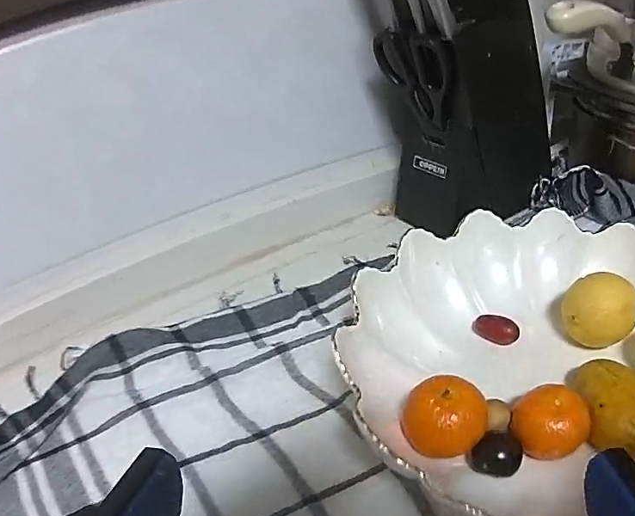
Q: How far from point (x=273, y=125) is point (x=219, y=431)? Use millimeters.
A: 280 millimeters
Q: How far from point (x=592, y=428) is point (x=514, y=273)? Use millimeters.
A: 155 millimeters
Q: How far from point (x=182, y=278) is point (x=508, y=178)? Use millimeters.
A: 328 millimeters
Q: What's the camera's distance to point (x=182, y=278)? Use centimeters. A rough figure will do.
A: 48 centimeters
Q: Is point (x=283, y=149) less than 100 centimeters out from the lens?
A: Yes
